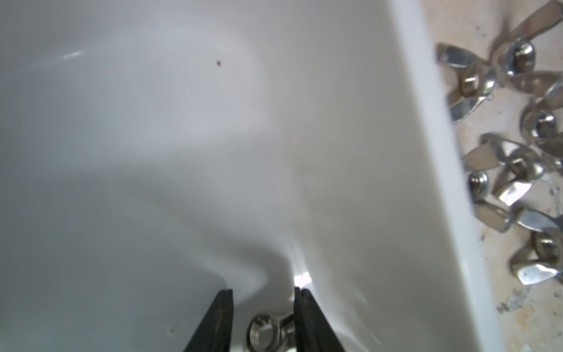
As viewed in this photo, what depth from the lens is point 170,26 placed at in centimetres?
8.3

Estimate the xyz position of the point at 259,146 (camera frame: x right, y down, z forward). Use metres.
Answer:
(-0.010, -0.012, 0.094)

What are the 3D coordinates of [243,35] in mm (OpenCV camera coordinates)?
(-15, -53, 89)

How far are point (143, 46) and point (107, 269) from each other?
0.082 meters

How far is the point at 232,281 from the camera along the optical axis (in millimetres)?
96

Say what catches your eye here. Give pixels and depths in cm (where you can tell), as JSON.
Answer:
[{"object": "wing nut", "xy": [265, 338], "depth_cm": 9.3}, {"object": "box", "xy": [339, 145]}]

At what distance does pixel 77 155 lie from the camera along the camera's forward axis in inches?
3.11

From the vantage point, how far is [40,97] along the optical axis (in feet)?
0.247

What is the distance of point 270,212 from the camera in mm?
98

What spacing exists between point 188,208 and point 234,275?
0.110 ft

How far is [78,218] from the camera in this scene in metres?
0.081

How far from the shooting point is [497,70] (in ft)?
0.392

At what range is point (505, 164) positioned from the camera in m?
0.125

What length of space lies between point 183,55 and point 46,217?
0.077 metres

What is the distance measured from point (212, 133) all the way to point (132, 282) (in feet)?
0.212
